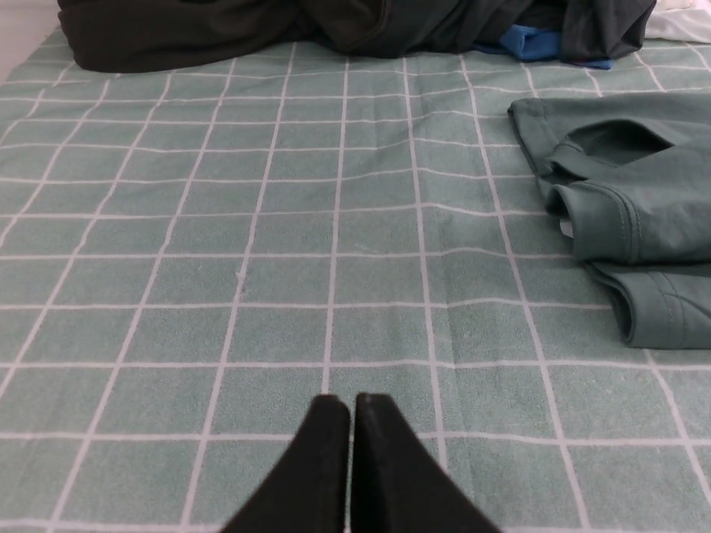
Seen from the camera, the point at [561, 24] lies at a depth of 55.2 centimeters.
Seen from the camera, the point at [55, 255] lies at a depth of 37.2 centimeters.
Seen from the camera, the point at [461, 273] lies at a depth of 35.0 centimeters.
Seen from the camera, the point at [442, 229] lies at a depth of 38.1 centimeters.
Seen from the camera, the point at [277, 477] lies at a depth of 8.6 centimeters.
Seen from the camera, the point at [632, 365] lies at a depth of 29.9 centimeters.
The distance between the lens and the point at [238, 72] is 56.1 centimeters.
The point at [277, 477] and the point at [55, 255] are 32.9 centimeters apart.
